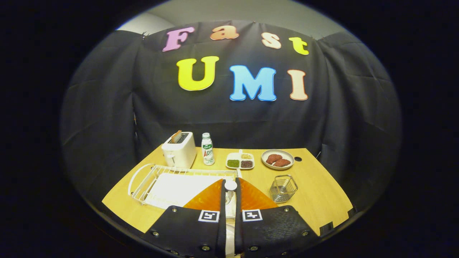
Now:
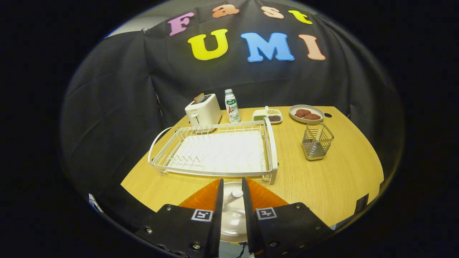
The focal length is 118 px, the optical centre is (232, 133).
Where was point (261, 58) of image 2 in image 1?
[243, 97]
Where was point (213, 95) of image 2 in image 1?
[191, 134]
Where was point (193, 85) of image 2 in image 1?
[172, 116]
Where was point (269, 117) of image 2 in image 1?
[242, 163]
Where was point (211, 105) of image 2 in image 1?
[187, 147]
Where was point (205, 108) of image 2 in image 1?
[182, 150]
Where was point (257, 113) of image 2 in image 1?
[231, 156]
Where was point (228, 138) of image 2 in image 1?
[201, 182]
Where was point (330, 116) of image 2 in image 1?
[300, 159]
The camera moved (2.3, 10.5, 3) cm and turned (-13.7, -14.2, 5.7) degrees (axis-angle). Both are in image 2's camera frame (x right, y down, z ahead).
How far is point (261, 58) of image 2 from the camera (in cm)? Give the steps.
In image 1: (243, 97)
Lens distortion: too large to triangulate
Depth by eye ≈ 62.1 cm
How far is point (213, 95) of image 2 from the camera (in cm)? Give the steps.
In image 1: (191, 134)
Lens distortion: too large to triangulate
Depth by eye ≈ 59.5 cm
